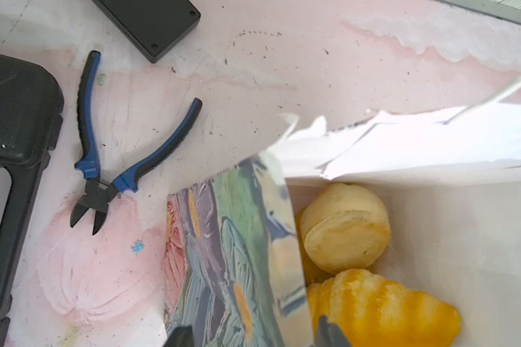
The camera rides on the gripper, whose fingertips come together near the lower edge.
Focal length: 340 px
The bread at (345, 229) is on the left or the right of the end effector? Right
The bread at (345, 229): how far in front of the fingers, along the direction the hand points? A rough figure will do. 0.16 m
